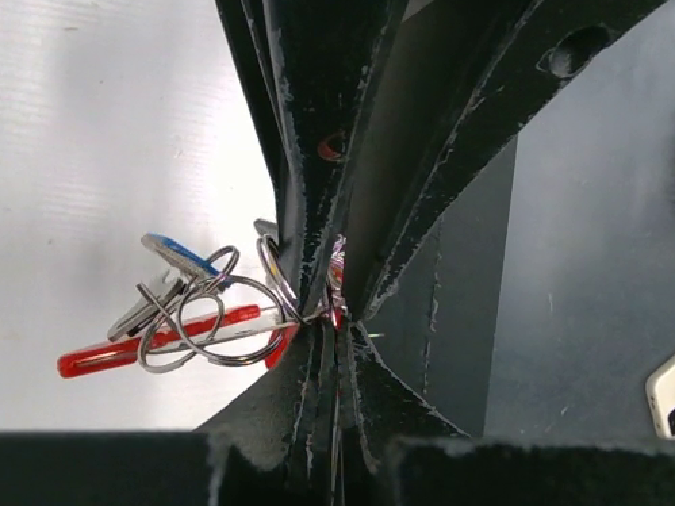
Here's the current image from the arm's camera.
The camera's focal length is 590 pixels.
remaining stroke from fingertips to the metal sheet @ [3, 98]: 17.7 cm
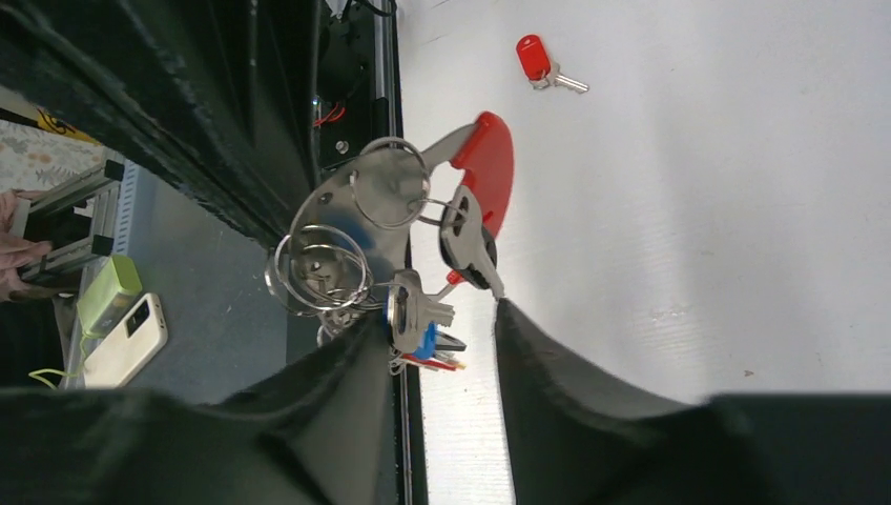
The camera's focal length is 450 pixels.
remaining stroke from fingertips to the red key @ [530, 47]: 31.0 cm
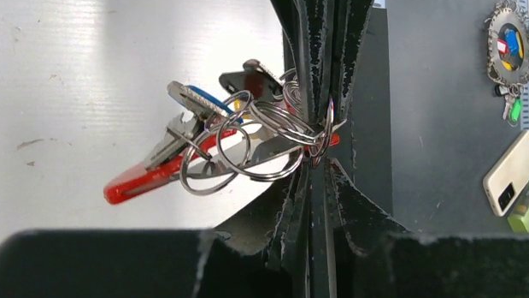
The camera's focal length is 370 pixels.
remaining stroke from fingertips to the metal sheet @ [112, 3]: 20.5 cm
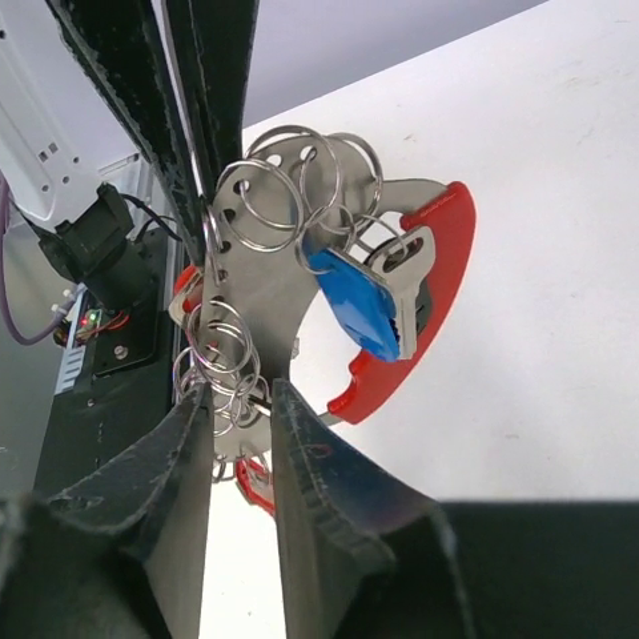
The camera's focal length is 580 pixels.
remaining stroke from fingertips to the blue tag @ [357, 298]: 1.7 cm
